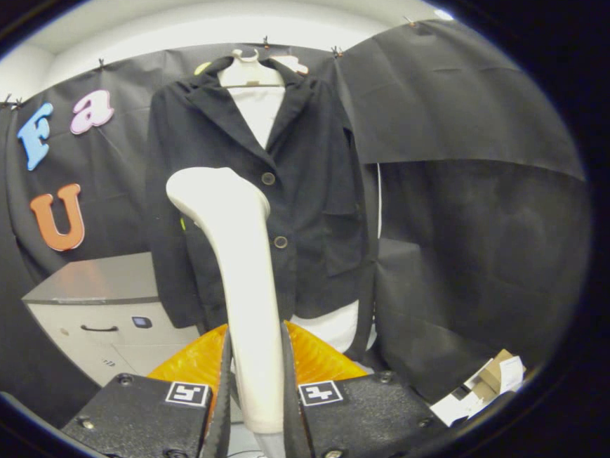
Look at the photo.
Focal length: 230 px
Prompt: Along the camera's depth axis, how much farther is pixel (x=319, y=75) than pixel (x=174, y=333), in centimeters? No need to be exact. Return JSON.
Response: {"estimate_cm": 54}

Prompt: If you measured straight from the grey cabinet at (x=106, y=315) to the black jacket at (x=309, y=185) with a ruler, what would you get, in centimeters? No need to be exact. Return JSON.
Response: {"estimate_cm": 52}

Prompt: Is the white garment steamer at (x=241, y=287) at a shallower depth than the grey cabinet at (x=106, y=315)? Return JSON.
Response: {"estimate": true}

Prompt: Find the distance between pixel (x=319, y=75) and the white garment steamer at (x=241, y=287). Measure in centimeters. No need to be exact. Return JSON.
Response: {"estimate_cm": 124}

